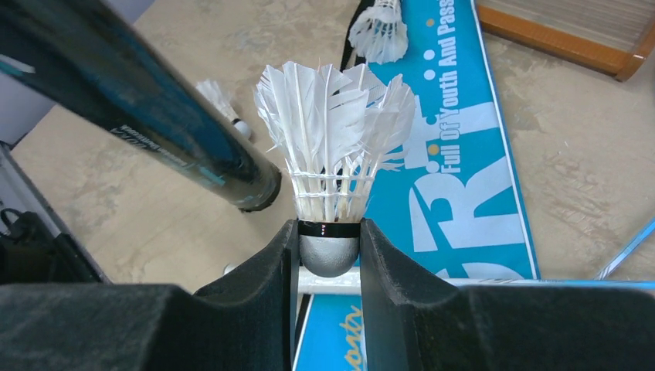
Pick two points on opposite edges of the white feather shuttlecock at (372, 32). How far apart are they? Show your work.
Real span ≈ 6.5 cm
Edge pixels: (348, 35), (406, 29)
Span in the image = √((406 − 348)² + (35 − 29)²) = 58 px
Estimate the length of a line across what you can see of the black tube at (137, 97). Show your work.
Real span ≈ 5.9 cm
Edge pixels: (116, 135), (162, 56)
Span in the image = √((162 − 116)² + (135 − 56)²) = 91 px
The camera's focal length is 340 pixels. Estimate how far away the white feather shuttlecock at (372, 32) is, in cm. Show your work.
Distance = focal length × real span / span in the image = 340 × 6.5 / 58 = 38.1 cm
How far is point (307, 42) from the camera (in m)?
0.46
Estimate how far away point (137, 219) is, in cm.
43.2
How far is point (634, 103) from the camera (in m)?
0.34
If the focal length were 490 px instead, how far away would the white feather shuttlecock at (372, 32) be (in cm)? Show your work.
Distance = focal length × real span / span in the image = 490 × 6.5 / 58 = 54.9 cm
